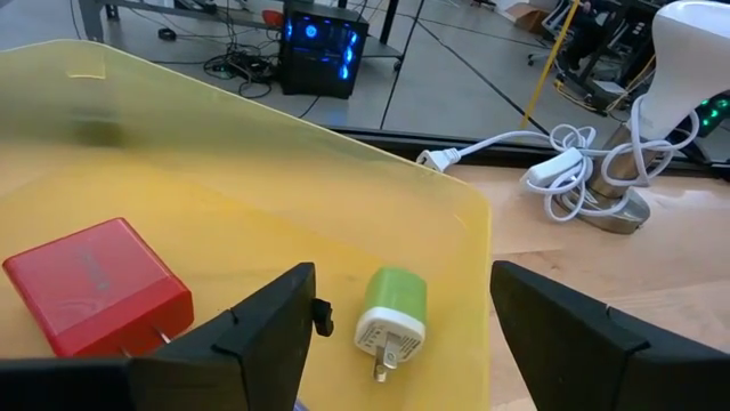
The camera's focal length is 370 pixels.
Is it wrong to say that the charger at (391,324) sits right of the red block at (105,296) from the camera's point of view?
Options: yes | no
no
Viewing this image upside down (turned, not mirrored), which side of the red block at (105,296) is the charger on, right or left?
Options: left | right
left
